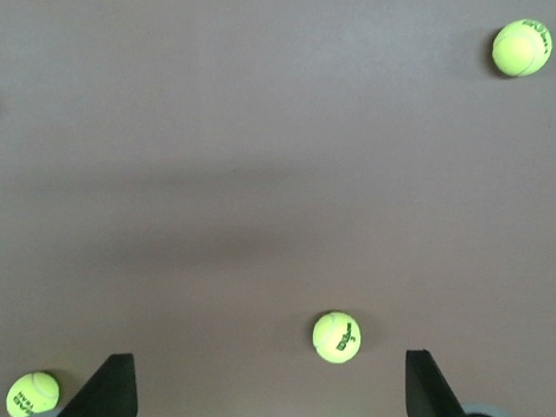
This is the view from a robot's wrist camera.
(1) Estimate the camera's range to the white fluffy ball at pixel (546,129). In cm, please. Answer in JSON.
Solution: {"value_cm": null}
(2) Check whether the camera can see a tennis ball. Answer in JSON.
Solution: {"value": true}
